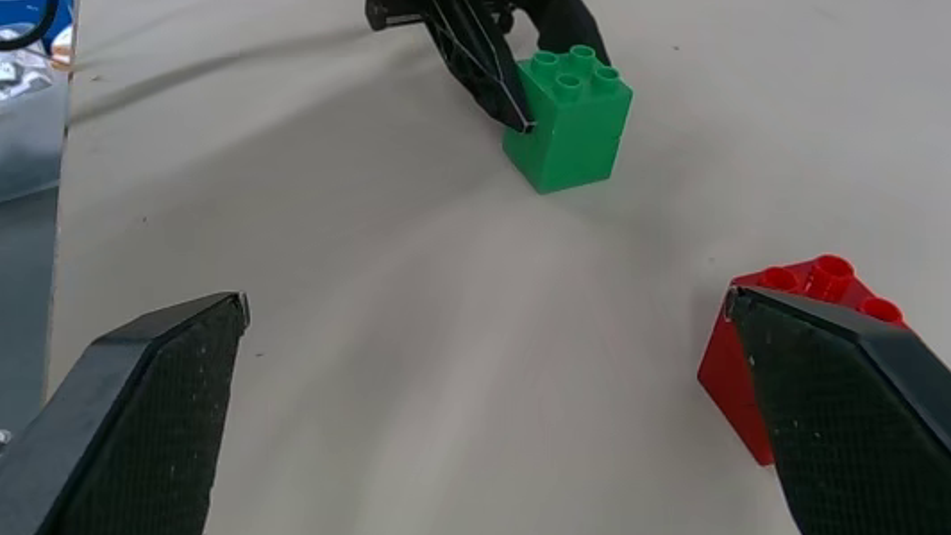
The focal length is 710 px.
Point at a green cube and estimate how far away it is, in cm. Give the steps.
Location: (578, 95)
Endpoints: (553, 191), (582, 47)
Apparent size = sqrt((582 - 553)^2 + (191 - 47)^2) = 147 px
Physical size ≈ 5.3 cm
Depth = focal length * physical size / apparent size = 710 * 5.3 / 147 = 25.6 cm
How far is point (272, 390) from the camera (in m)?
0.196
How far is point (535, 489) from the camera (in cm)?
17.3
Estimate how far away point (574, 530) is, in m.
0.164
